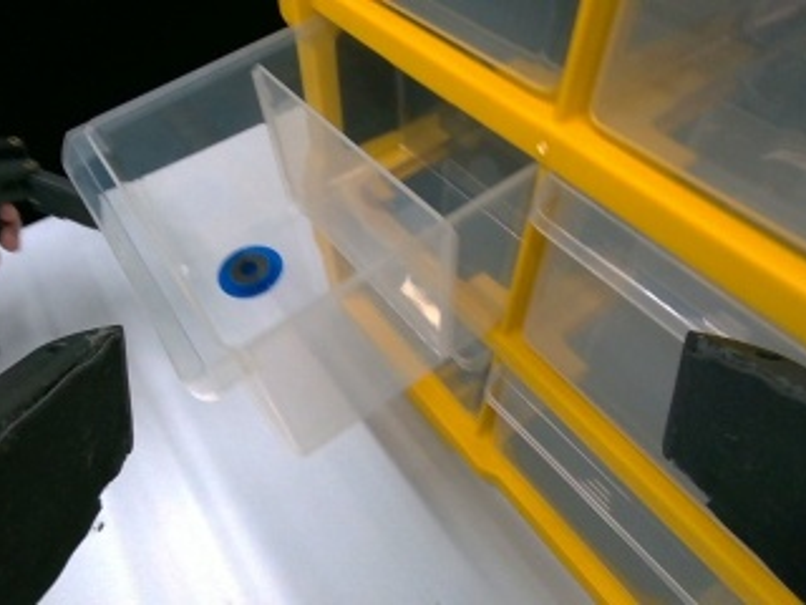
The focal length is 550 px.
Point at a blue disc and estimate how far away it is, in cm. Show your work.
Pixel: (250, 270)
Edges: (220, 270), (280, 270)
Span in pixels = 280 - 220 = 60 px
True span ≈ 2.7 cm
Distance from the camera = focal length · true span / span in pixels = 550 · 2.7 / 60 = 24.8 cm
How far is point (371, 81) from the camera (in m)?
0.242
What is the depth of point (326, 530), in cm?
29.2
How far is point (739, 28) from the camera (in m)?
0.101
